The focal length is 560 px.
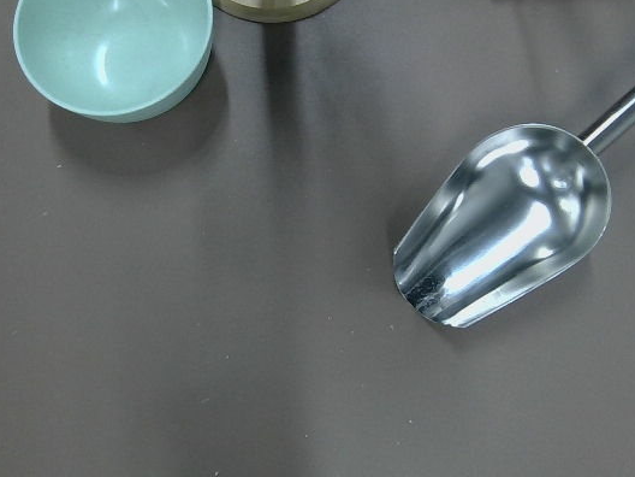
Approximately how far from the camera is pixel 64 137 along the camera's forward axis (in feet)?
1.364

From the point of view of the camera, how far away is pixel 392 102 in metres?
0.412

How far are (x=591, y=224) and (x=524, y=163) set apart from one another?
5.7 centimetres

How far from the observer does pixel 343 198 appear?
0.400 m

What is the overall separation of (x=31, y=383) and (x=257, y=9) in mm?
315

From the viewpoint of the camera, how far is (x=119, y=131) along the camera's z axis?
415 millimetres

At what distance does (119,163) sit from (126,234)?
0.054m

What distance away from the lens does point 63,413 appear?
378 millimetres

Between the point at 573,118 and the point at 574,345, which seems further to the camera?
the point at 573,118

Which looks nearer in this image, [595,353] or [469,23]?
[595,353]

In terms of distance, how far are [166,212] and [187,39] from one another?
12.8cm

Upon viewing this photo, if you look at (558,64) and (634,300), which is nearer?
(634,300)

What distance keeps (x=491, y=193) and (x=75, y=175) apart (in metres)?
0.297

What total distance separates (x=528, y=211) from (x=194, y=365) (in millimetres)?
249

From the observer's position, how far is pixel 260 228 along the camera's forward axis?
0.398 m

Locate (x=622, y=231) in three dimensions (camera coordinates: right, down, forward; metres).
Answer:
(0.213, -0.005, 0.389)

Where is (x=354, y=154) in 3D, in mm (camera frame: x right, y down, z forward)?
(27, -61, 406)

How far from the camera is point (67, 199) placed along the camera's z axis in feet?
1.334

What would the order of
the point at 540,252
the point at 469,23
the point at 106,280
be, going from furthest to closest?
1. the point at 469,23
2. the point at 106,280
3. the point at 540,252

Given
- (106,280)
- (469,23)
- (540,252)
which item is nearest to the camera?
(540,252)

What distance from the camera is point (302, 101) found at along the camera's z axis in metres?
0.415

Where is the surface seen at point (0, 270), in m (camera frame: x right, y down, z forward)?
(-0.227, 0.023, 0.398)

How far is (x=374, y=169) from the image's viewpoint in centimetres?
40.3
